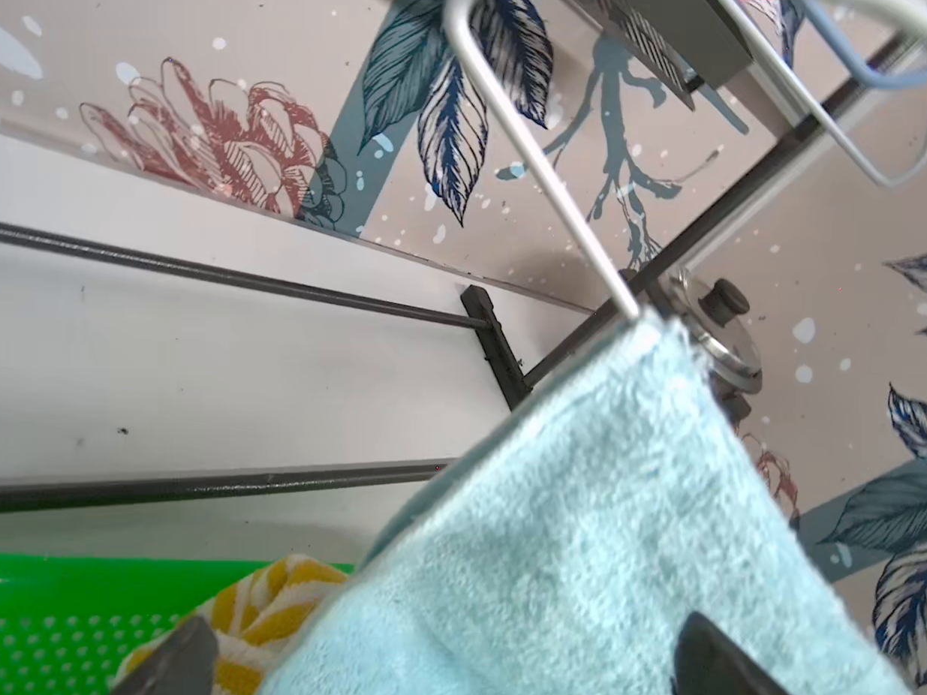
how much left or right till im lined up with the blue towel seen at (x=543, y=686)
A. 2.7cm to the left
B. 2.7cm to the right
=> B
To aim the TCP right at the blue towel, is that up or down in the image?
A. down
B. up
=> A
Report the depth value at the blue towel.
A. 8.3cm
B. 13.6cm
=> B
